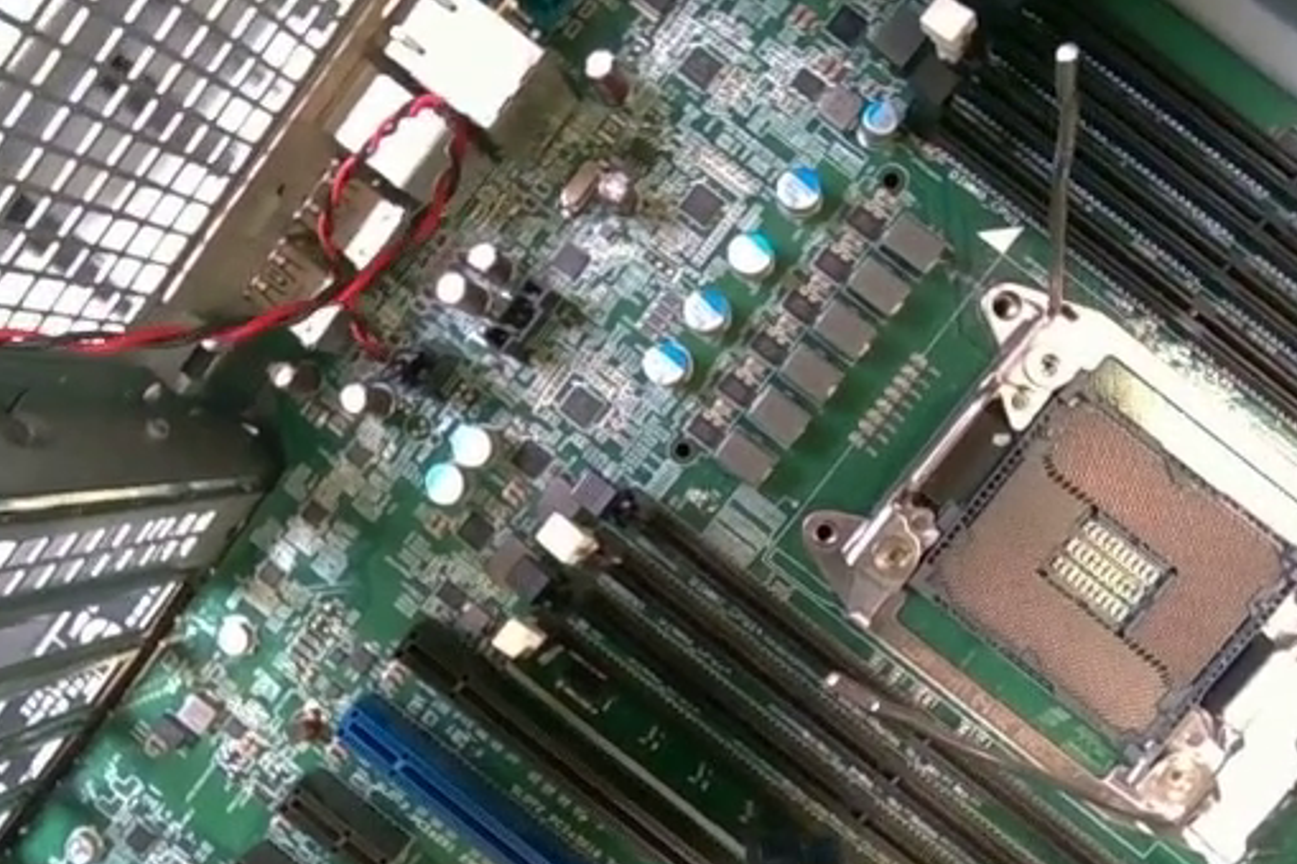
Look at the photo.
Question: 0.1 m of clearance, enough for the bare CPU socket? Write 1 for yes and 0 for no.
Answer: 1

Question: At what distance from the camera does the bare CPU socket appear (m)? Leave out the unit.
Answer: 0.197

